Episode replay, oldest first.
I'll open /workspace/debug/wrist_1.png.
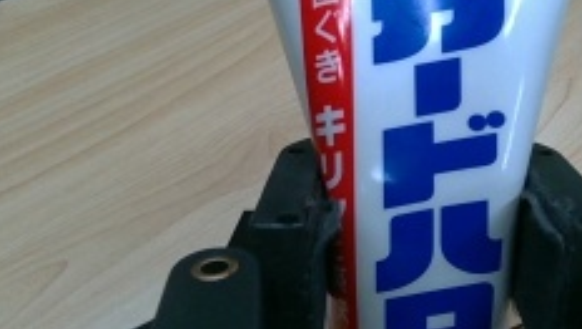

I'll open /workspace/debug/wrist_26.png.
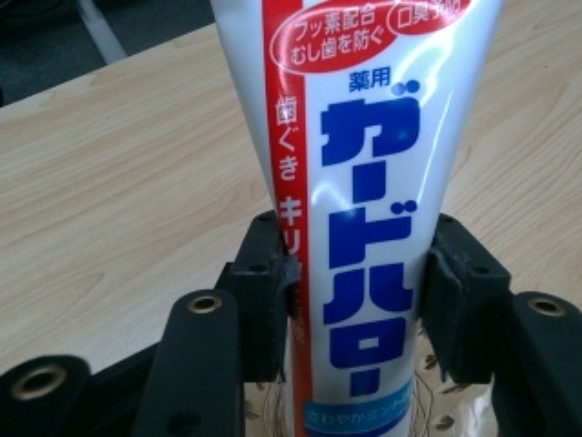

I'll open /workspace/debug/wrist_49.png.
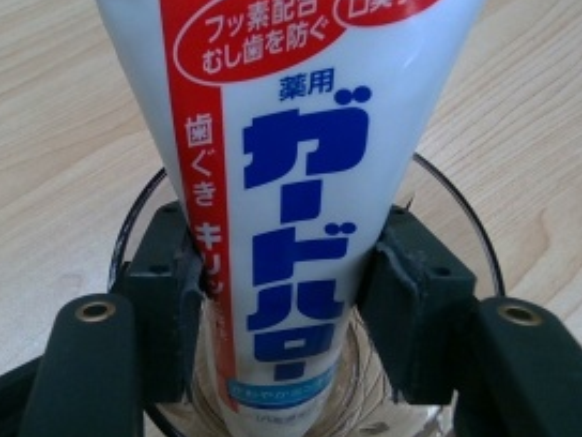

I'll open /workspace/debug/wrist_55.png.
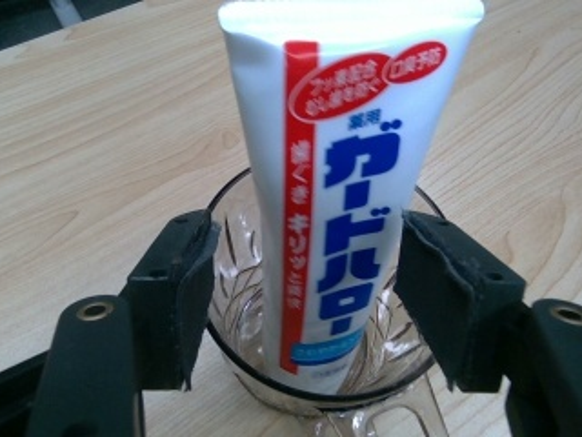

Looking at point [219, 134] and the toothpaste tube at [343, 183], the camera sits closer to the toothpaste tube at [343, 183].
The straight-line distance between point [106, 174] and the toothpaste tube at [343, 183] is 19.4cm.
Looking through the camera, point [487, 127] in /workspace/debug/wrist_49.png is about 24.3cm away.
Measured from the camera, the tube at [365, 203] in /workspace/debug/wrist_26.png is 7.9cm away.
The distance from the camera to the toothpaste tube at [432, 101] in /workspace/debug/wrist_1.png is 7.7cm.
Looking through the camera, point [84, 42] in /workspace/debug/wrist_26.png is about 132.9cm away.
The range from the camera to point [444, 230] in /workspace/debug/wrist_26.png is 9.1cm.
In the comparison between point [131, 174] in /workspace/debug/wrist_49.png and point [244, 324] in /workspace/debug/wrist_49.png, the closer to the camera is point [244, 324] in /workspace/debug/wrist_49.png.
